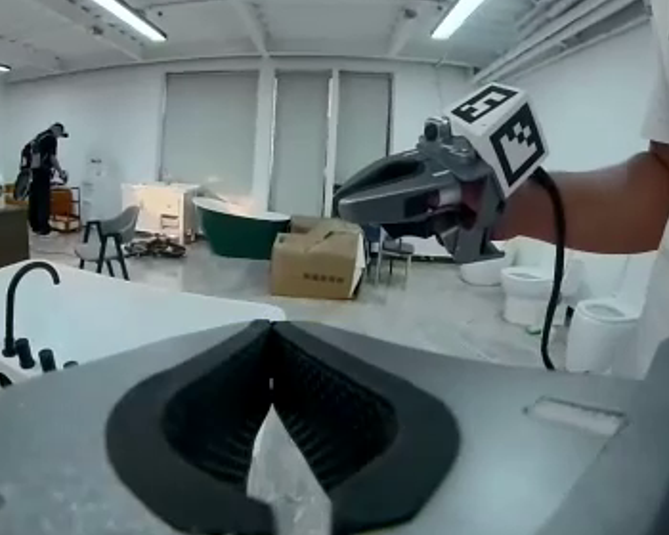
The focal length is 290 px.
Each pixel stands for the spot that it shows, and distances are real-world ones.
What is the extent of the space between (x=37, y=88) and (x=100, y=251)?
4881 mm

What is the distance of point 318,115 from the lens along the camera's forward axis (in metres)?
3.676

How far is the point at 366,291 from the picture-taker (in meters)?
3.024

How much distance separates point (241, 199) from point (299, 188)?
2.864 ft

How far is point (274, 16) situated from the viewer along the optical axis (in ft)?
7.782

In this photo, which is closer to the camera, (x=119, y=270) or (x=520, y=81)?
(x=119, y=270)

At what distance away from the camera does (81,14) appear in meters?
1.515

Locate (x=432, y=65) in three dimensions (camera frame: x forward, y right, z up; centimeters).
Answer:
(343.4, 153.3, 268.6)

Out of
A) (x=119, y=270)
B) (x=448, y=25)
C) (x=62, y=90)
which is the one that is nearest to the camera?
(x=448, y=25)

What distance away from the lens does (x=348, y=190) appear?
271 mm

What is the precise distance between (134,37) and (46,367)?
4302mm

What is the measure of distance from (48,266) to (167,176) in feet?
12.382

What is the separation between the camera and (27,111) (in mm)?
2900

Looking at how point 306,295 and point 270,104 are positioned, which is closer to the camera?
point 306,295

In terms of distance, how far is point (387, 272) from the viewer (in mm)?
3596

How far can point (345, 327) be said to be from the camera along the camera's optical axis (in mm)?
2329

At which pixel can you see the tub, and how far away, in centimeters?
(86, 323), 84.3 centimeters

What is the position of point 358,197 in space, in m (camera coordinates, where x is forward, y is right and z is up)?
(0.251, 0.022, 0.060)
